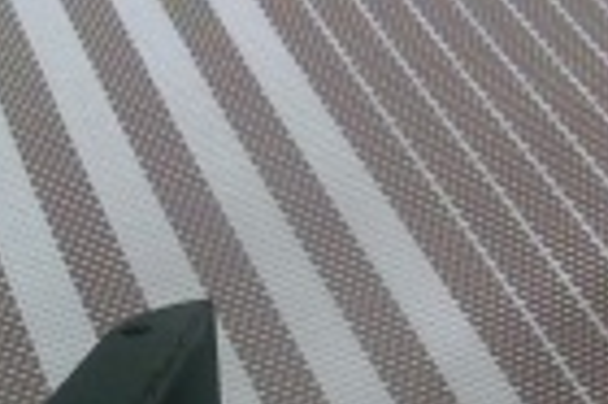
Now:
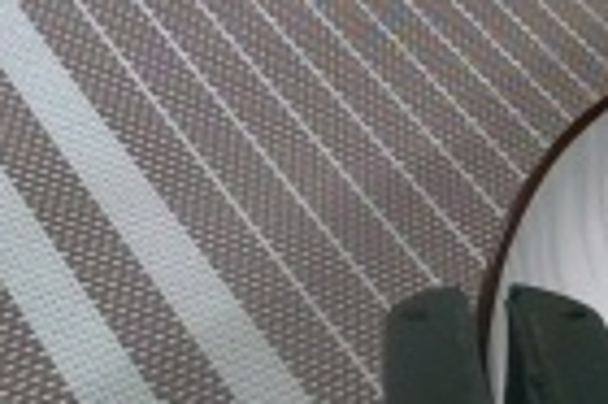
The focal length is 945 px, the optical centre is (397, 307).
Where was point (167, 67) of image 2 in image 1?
[440, 144]
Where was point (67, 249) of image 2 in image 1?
[351, 317]
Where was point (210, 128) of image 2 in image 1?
[479, 203]
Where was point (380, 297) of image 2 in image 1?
out of view
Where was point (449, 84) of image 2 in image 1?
out of view
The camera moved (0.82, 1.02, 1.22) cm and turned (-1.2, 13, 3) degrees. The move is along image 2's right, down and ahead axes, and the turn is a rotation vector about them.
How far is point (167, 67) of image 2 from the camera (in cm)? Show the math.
Match in image 1: (440, 144)
Lens distortion: small
Corrected for the turn = (440, 144) rotated by (1.2, -13, -3) degrees = (214, 124)
Parallax in y = 124 − 67 = 57 px
Pixels from centre = 124 − 307 = -183 px
Depth = (focal length × move down − pixels from centre × move ahead) / parallax = (945 × 1.02 − (-183) × 1.22) / 57 = (963.9 − (-223.26)) / 57 = 1187.16 / 57 = 20.8 cm
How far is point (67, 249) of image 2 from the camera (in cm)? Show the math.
Match in image 1: (351, 317)
Lens distortion: small
Corrected for the turn = (351, 317) rotated by (1.2, -13, -3) degrees = (130, 305)
Parallax in x = 130 − 67 = 63 px
Pixels from centre = 130 − 397 = -267 px
Depth = (focal length × move right − pixels from centre × move ahead) / parallax = (945 × 0.82 − (-267) × 1.22) / 63 = (774.9 − (-325.74)) / 63 = 1100.64 / 63 = 17.5 cm
